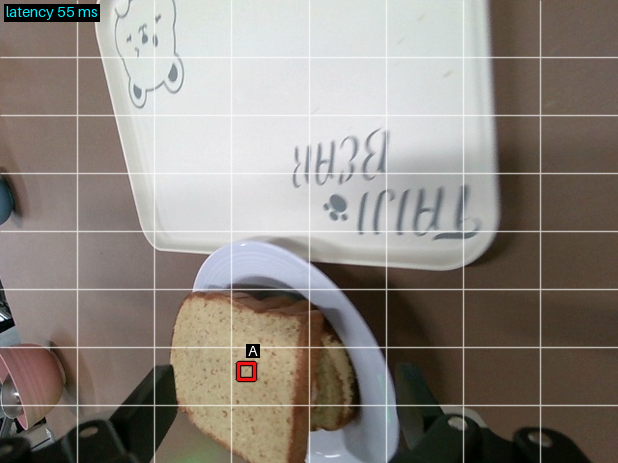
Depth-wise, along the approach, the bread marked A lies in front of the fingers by 0.10 m.
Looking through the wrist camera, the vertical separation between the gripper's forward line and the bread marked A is 0.05 m down.
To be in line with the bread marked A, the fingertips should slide 0.03 m to the left.
